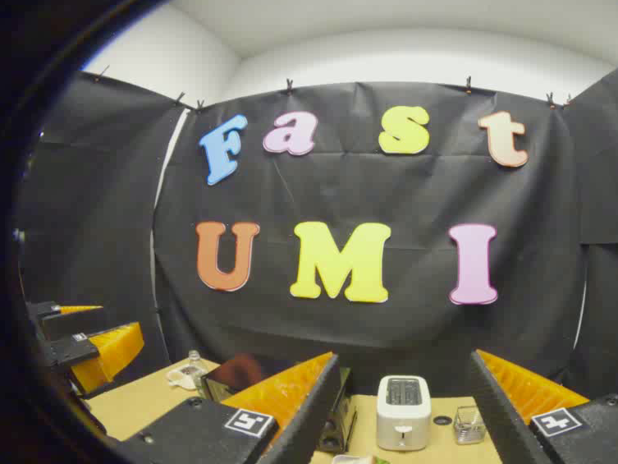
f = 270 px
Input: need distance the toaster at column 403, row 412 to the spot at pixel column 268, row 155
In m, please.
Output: about 1.071 m
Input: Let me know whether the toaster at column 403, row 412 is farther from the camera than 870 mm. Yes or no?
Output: no
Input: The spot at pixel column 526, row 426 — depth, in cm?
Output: about 4.0 cm
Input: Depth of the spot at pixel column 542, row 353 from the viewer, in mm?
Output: about 546 mm
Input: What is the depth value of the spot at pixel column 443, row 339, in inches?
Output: about 28.2 in
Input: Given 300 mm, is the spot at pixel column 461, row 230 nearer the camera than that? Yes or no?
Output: no
